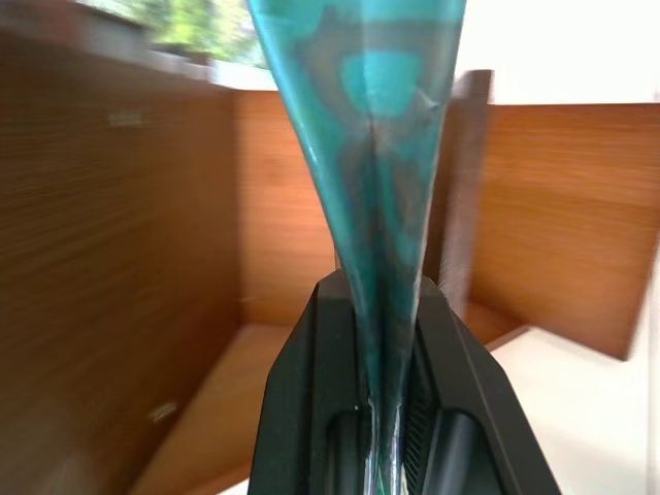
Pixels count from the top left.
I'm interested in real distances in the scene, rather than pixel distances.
Operator: I'm wondering how far point (329, 317) is from point (387, 337).
Robot: 0.010 m
Operator: Let me know the depth of point (475, 74).
Robot: 0.148 m
Operator: Point (423, 448) — depth?
Robot: 0.064 m
Operator: Is the gap between the camera and point (387, 337) smaller than 0.03 m?
Robot: no
